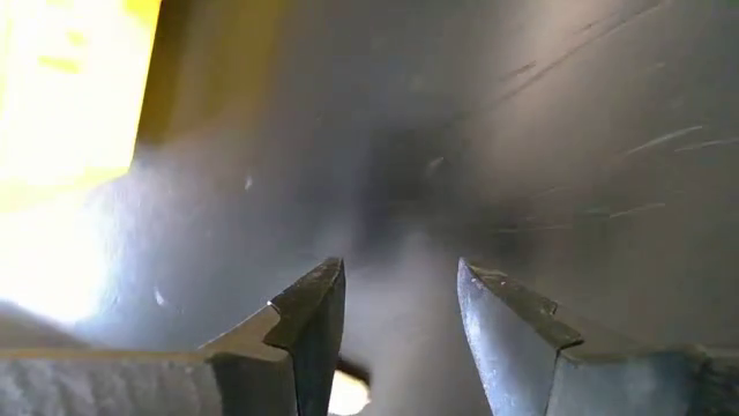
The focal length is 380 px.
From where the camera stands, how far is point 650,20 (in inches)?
4.08

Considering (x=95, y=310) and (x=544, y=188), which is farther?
(x=95, y=310)

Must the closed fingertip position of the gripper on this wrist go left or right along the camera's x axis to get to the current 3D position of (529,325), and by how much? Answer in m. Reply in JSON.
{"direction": "right", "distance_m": 0.018}

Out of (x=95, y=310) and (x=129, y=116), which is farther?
(x=95, y=310)

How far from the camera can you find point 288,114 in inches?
4.93

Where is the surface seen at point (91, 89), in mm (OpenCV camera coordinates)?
(-85, -37, 112)

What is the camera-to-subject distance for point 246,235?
5.32 inches

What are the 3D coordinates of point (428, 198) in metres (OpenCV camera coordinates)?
(0.019, -0.004, 0.122)

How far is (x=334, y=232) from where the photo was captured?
0.425 ft

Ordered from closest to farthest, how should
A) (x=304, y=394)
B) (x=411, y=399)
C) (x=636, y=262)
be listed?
(x=304, y=394)
(x=636, y=262)
(x=411, y=399)

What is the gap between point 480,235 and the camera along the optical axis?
0.397 feet

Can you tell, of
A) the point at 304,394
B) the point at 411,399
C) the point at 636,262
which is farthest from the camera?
the point at 411,399

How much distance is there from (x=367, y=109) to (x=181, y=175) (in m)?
0.072

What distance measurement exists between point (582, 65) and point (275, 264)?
0.117 m

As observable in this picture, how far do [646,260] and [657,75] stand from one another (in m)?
0.055

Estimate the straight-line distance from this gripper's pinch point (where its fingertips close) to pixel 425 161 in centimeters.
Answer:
3.7

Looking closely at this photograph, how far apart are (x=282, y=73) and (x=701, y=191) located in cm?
13.3

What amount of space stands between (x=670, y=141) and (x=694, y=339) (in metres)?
0.062

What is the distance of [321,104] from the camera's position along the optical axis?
0.123m

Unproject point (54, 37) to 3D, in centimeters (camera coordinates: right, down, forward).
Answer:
(-8.3, -4.5, 9.7)

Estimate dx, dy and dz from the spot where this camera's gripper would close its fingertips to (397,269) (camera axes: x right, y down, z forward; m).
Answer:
(-0.001, 0.001, 0.018)

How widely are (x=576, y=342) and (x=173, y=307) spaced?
14.1cm

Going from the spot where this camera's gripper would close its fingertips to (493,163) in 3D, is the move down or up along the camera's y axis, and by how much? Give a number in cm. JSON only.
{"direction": "up", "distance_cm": 3.4}

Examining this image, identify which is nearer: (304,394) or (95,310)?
(304,394)

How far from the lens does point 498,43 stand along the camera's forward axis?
0.364ft

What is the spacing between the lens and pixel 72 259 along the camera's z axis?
15.0 cm

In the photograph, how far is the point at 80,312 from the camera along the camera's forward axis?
154mm
